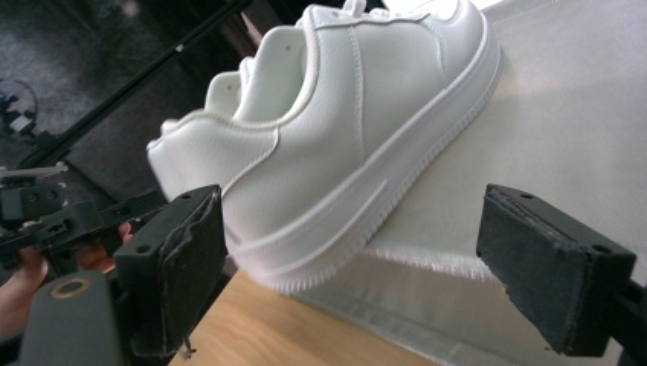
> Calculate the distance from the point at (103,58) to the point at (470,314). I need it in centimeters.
132.0cm
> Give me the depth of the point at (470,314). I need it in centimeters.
31.8cm
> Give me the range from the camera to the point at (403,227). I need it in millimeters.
183mm
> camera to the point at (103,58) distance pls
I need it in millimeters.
1121mm
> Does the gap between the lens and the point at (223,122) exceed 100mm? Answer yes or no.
yes
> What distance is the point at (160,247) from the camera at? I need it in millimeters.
66mm
